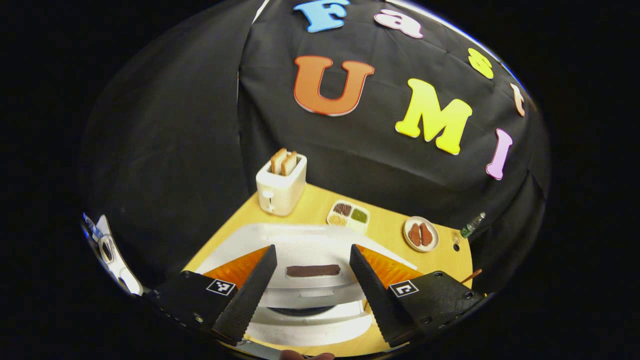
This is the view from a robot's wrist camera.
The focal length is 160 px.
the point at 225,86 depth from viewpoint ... 46.6 centimeters
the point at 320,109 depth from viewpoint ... 57.2 centimeters
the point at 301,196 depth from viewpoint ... 63.0 centimeters
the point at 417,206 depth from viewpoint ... 70.4 centimeters
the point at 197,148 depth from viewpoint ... 51.6 centimeters
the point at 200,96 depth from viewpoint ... 40.2 centimeters
